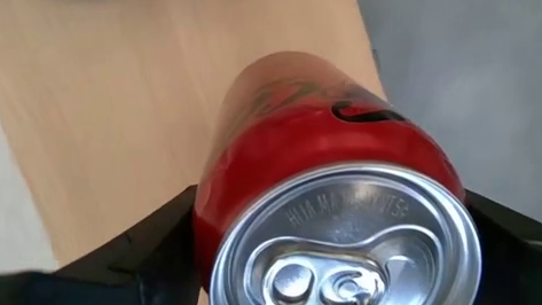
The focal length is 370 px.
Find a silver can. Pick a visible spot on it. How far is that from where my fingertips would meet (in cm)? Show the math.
Where the fingertips would meet: at (325, 209), depth ≈ 10.9 cm
Silver can: at (347, 273), depth ≈ 7.2 cm
Forward = object depth - fingertip depth = 7.2 - 10.9 = -3.7 cm
Right of the fingertips ≈ 0.1 cm
Down from the fingertips ≈ 0.6 cm
Total distance = sqrt(forward^2 + right^2 + down^2) = sqrt((-3.7)^2 + 0.1^2 + 0.6^2) = 3.7 cm
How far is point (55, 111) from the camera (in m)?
0.185
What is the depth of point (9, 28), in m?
0.180
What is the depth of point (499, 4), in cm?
108.9
